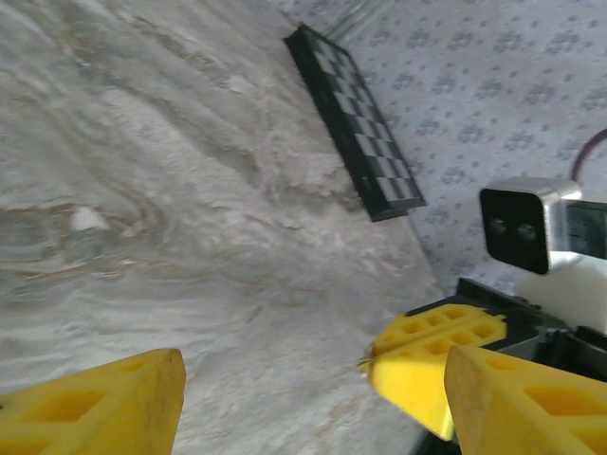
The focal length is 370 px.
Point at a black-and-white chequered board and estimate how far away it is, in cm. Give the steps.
Position in the image: (377, 168)
Opposite edges: (307, 27), (400, 214)
Size in pixels = √((400 - 307)² + (214 - 27)²) = 209 px
True size ≈ 35.8 cm
Distance from the camera = focal length × true size / size in pixels = 370 × 35.8 / 209 = 63.4 cm
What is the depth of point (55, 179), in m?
0.239
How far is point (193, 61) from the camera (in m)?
0.412
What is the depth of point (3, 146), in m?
0.224
